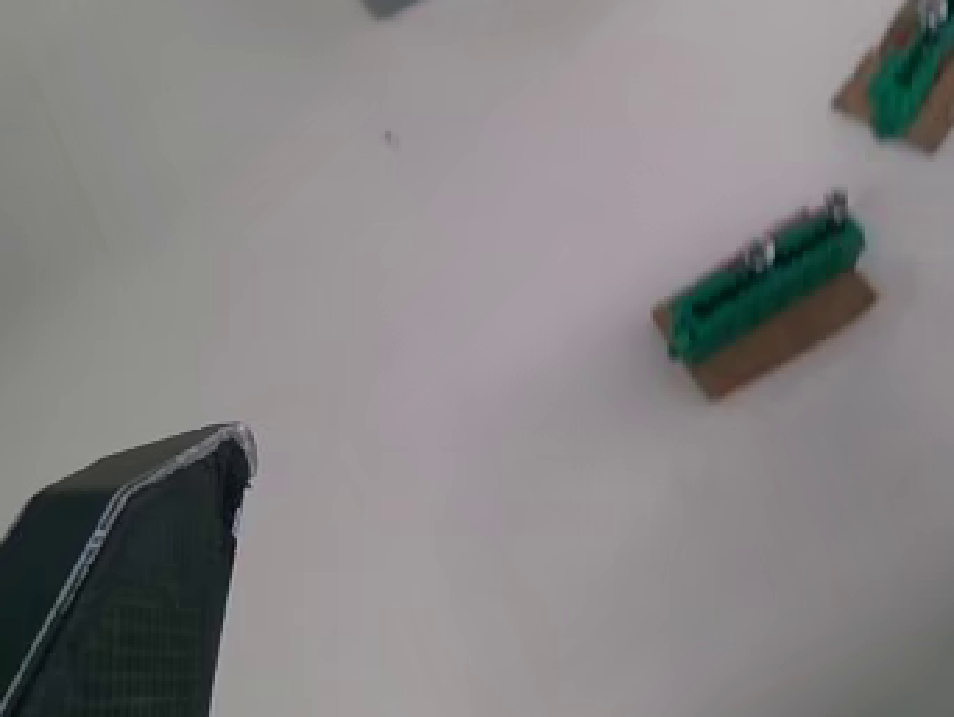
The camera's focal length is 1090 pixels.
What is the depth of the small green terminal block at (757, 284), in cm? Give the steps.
Actual span ≈ 4.7 cm
Opposite edges: (668, 341), (854, 223)
Span in pixels = √((854 - 668)² + (341 - 223)²) = 220 px
Depth = focal length × actual span / span in pixels = 1090 × 4.7 / 220 = 23.3 cm
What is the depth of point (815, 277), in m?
0.23
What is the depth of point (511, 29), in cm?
28.9
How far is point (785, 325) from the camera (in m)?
0.24
